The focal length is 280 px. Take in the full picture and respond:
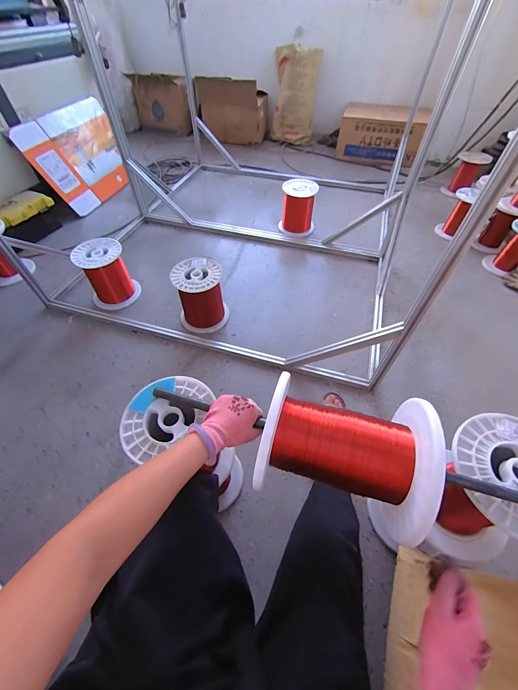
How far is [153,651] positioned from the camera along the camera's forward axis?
1.102 ft

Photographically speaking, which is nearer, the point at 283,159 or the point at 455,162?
the point at 455,162

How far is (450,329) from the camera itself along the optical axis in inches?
48.11

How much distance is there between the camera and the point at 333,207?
6.600 feet

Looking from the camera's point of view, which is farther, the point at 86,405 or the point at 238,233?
the point at 238,233

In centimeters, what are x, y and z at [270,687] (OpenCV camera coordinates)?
(1.5, 42.3, 35.1)

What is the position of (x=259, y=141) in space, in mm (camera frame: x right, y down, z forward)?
(2, -1746, 2433)

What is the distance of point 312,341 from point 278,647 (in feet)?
2.98

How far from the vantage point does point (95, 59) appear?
3.921 feet

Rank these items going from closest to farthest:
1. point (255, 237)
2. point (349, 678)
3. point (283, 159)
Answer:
point (349, 678), point (255, 237), point (283, 159)

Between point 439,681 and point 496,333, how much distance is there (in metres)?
1.29

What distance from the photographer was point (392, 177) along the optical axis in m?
1.79

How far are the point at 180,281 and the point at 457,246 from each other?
0.84 m

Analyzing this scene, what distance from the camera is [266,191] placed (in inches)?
76.00

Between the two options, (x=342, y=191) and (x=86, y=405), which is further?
(x=342, y=191)

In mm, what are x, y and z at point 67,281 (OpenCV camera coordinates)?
(-901, -300, 1335)

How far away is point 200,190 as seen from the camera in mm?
1943

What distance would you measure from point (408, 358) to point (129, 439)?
1024 mm

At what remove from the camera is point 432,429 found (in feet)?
1.27

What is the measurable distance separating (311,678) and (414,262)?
1638mm

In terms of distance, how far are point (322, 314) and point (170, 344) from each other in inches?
26.97

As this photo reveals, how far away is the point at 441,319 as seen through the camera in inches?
49.42

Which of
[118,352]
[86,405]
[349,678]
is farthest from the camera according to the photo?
[118,352]
